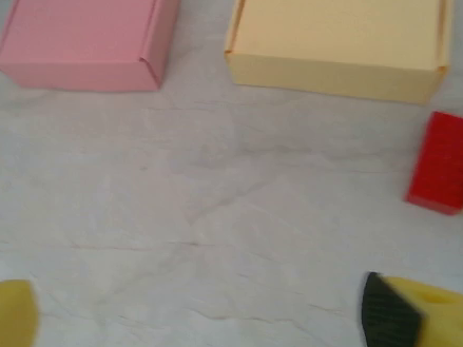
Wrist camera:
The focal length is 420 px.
1. How far away along the pointing direction is the red block at (445, 159) from the gripper fingertips, in cm?
About 16.8 centimeters.
2. left or right of the jaws: the red block at (445, 159)
I'm going with right.
